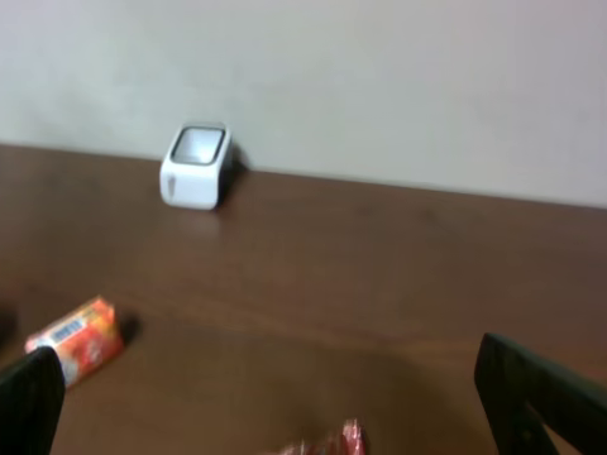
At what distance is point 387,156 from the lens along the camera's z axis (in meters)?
0.665

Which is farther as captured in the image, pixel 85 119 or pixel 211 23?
pixel 85 119

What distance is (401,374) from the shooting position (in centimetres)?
38.9

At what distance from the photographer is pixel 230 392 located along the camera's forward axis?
1.174ft

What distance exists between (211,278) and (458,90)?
1.409 feet

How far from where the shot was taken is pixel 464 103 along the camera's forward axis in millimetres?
607

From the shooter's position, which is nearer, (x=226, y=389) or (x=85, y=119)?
(x=226, y=389)

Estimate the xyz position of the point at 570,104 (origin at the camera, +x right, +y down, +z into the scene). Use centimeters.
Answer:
(36.0, -16.7, 59.2)

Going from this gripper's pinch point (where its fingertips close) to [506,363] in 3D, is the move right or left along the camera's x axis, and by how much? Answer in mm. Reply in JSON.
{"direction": "right", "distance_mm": 52}

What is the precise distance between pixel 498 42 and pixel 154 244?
20.50 inches

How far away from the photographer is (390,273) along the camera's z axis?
1.664ft

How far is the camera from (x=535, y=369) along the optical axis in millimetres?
81

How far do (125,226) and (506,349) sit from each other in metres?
0.539

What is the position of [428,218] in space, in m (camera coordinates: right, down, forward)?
(0.178, -0.014, 0.615)

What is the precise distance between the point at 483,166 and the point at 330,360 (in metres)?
0.421

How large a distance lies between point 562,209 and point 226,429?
592mm

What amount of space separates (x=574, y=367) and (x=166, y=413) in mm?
382

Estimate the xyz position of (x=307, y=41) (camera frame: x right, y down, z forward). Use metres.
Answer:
(0.005, -0.265, 0.584)

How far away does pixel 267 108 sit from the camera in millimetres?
646

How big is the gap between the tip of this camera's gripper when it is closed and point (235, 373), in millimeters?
302

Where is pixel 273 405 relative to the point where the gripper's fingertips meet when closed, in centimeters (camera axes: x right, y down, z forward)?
(-1.6, 11.9, 25.8)

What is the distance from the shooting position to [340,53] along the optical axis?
58.9cm

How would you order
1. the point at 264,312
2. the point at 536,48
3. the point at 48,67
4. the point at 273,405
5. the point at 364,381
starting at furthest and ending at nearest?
the point at 48,67 → the point at 536,48 → the point at 264,312 → the point at 364,381 → the point at 273,405

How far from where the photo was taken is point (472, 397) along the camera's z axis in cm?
37.7

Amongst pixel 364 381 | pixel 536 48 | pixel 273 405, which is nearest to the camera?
pixel 273 405

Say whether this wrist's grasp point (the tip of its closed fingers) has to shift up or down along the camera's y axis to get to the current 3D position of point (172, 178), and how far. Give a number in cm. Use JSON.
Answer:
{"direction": "up", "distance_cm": 10.3}

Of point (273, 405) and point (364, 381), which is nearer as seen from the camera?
point (273, 405)
